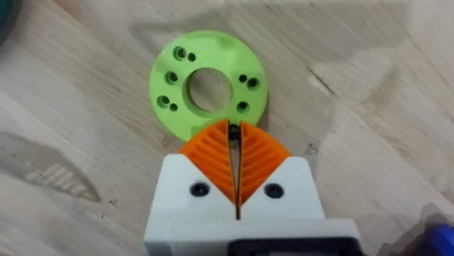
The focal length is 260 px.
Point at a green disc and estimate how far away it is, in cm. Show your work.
Pixel: (202, 49)
Endpoints: (149, 96), (262, 68)
Span in pixels = √((262 − 149)² + (96 − 68)²) = 116 px
Actual span ≈ 8.6 cm
Distance = focal length × actual span ÷ span in pixels = 260 × 8.6 ÷ 116 = 19.3 cm
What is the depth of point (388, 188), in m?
0.233
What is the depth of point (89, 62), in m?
0.208
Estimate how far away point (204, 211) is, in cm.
12.5
